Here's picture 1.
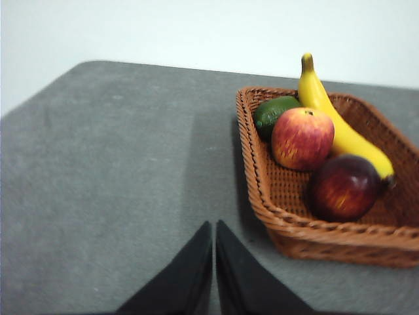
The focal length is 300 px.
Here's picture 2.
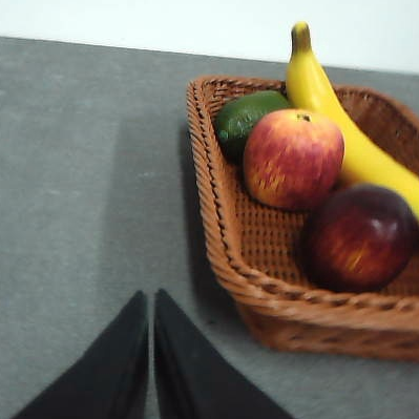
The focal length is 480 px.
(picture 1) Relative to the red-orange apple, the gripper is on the left.
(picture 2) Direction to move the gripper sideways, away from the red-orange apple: left.
